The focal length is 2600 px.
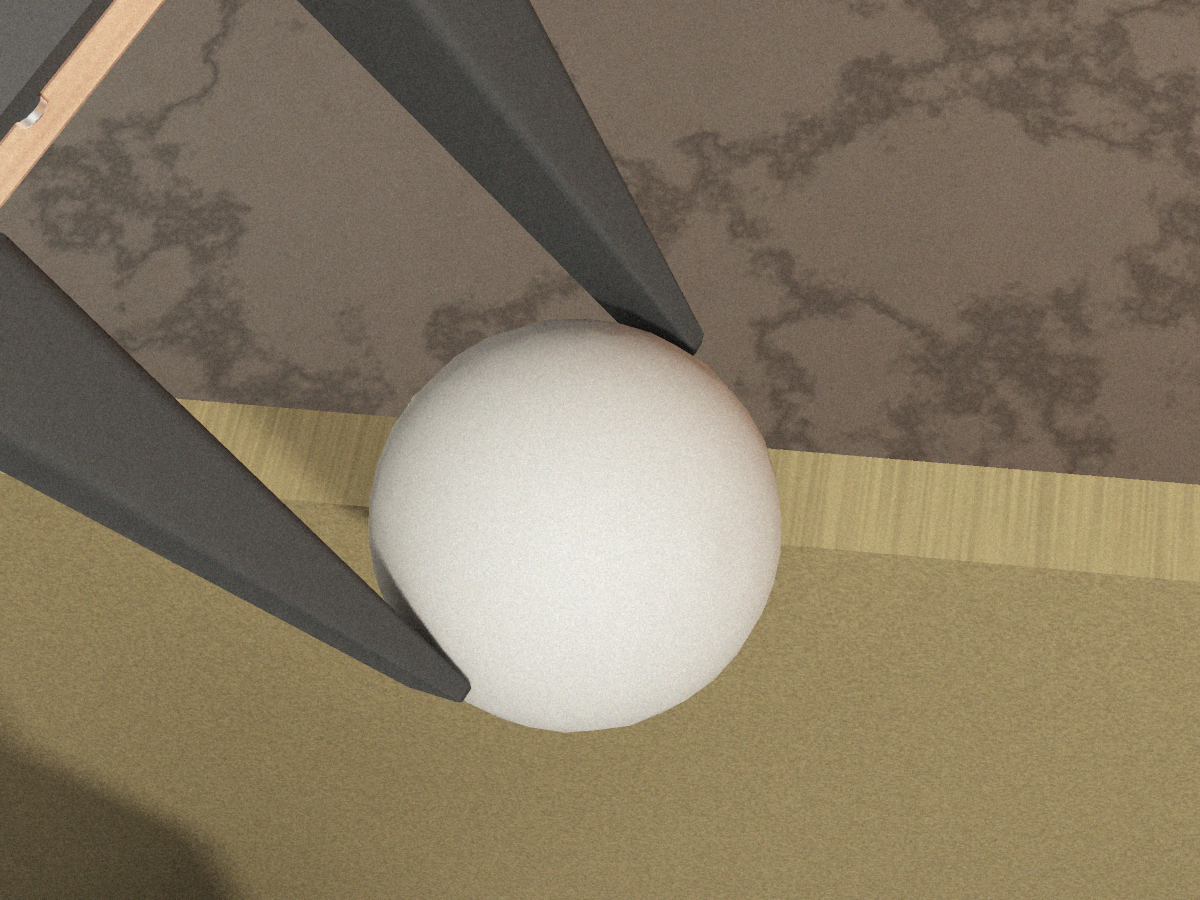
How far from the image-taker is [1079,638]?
474 millimetres

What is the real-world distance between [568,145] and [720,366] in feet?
4.208

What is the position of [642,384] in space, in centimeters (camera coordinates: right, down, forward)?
(0.7, -1.0, 39.9)

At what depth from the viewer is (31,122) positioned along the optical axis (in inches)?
13.52

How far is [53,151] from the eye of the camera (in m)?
1.836

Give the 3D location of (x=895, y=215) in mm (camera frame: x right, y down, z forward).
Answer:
(196, -156, 1732)

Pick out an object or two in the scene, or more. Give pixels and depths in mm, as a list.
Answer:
- ball (577, 523): 388 mm

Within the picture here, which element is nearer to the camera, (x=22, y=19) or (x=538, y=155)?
(x=22, y=19)

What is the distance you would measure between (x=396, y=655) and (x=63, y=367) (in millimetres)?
75

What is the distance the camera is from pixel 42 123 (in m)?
0.347

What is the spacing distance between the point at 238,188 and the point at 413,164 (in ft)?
0.402

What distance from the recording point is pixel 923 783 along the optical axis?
53.4cm

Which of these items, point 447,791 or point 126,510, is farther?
point 447,791

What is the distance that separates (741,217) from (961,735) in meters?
1.249

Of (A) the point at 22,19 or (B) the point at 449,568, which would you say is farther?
(B) the point at 449,568

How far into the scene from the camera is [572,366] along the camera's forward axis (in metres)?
0.400

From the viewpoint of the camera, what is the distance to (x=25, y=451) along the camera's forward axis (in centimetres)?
34.4

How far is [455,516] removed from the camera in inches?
15.49
